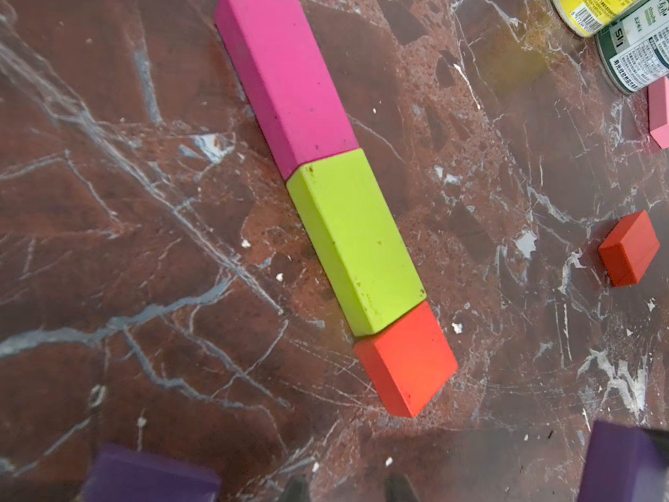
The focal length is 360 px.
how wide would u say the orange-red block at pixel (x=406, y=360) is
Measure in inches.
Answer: 1.3in
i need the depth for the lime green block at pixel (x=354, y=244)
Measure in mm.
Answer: 125mm
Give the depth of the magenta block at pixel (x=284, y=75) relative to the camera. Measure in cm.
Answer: 12.2cm
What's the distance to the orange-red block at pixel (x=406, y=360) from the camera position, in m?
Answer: 0.128m
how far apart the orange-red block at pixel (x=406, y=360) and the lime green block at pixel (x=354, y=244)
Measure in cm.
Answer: 4.3cm
